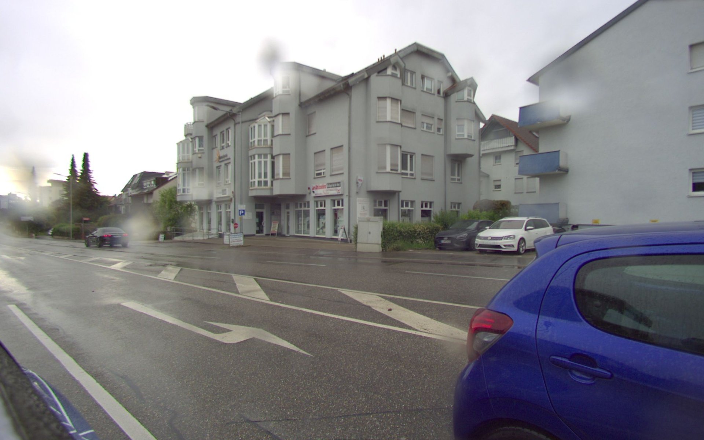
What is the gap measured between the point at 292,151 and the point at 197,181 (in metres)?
12.2

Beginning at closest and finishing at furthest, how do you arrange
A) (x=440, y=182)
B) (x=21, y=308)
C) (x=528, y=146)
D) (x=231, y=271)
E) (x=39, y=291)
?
(x=21, y=308) < (x=39, y=291) < (x=231, y=271) < (x=440, y=182) < (x=528, y=146)

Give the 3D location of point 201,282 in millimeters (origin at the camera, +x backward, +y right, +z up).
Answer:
(-9221, -3645, -1573)

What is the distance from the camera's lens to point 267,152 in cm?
2708

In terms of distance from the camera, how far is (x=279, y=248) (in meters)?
20.8

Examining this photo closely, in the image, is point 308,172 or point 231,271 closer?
point 231,271

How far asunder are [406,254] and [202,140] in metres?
26.8

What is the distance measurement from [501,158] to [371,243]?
28678 millimetres

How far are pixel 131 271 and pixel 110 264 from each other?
3.38 m

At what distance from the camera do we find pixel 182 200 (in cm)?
3426

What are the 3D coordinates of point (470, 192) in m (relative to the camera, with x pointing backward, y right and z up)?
(-29.39, 9.94, 2.04)

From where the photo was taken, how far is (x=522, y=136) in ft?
126

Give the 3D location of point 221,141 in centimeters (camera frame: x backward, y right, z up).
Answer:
(-3136, -1072, 644)

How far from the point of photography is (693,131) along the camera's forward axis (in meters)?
15.6

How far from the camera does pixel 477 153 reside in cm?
3005

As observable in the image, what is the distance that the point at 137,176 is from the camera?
75.5 metres

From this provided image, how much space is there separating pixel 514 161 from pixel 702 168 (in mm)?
23114

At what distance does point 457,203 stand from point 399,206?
21.7 ft

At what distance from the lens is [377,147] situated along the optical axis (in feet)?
73.2

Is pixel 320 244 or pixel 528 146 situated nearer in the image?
pixel 320 244

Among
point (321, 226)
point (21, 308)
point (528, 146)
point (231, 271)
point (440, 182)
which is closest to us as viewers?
point (21, 308)

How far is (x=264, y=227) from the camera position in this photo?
1178 inches

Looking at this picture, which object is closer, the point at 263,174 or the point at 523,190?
the point at 263,174
